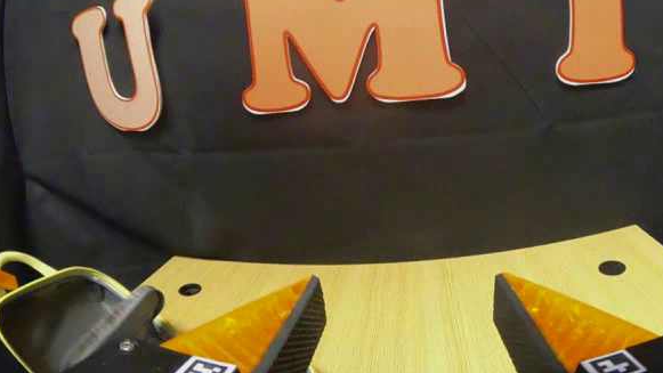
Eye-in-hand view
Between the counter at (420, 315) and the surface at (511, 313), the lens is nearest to the surface at (511, 313).
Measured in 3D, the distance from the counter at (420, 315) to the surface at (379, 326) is 7.0cm.
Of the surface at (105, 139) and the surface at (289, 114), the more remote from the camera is the surface at (105, 139).
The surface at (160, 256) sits 80.2cm from the camera.
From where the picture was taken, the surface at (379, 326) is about 55.6cm away.
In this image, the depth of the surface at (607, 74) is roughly 44.2cm.
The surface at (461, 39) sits 46.0cm from the camera.
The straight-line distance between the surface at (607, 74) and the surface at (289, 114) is 53.3cm.
